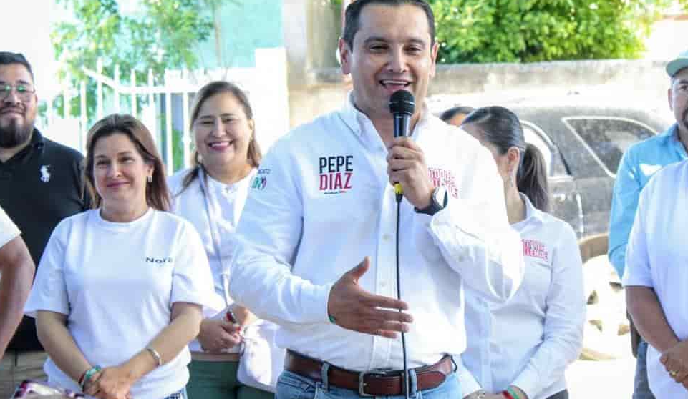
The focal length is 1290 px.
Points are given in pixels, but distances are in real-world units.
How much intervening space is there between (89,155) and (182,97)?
9860 millimetres

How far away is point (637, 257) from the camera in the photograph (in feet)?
15.9

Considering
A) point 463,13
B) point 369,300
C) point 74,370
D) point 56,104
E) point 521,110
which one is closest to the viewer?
point 369,300

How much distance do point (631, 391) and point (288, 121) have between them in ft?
24.9

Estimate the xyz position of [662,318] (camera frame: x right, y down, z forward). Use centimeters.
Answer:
(116, 43, 467)

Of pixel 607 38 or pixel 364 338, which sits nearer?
pixel 364 338

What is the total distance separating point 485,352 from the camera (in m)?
4.72

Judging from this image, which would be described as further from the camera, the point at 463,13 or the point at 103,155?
the point at 463,13

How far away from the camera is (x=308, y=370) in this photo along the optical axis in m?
3.68

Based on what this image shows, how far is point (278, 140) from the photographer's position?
385 cm

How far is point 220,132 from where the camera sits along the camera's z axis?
5569mm

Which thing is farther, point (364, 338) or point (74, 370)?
point (74, 370)

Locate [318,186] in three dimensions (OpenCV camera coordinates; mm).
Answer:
(-71, -38, 3673)

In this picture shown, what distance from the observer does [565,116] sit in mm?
11096

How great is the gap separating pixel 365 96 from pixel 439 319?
679 mm

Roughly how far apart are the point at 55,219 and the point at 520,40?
537 inches

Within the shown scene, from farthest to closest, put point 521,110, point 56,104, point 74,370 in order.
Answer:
point 56,104
point 521,110
point 74,370

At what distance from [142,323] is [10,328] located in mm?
665

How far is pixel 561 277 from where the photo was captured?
4.87 m

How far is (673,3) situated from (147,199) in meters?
16.1

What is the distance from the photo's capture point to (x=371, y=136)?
12.2 ft

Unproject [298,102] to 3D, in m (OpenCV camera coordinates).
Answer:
(-0.58, -1.24, 16.48)

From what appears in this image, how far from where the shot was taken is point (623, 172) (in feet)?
20.0
